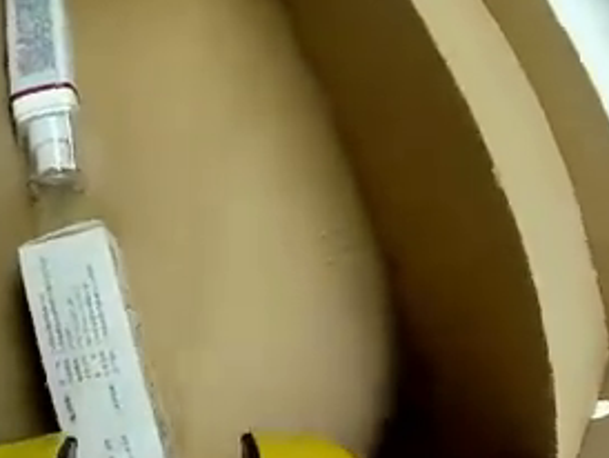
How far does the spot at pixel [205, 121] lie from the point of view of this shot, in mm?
Estimated at 209 millimetres.

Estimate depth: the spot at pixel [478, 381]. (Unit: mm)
The depth is 160 millimetres.

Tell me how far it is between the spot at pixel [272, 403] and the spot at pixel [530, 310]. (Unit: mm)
It's about 110 millimetres.

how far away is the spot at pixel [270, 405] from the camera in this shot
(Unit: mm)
About 186 millimetres from the camera.

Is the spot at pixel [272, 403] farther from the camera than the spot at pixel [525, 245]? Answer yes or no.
Yes.

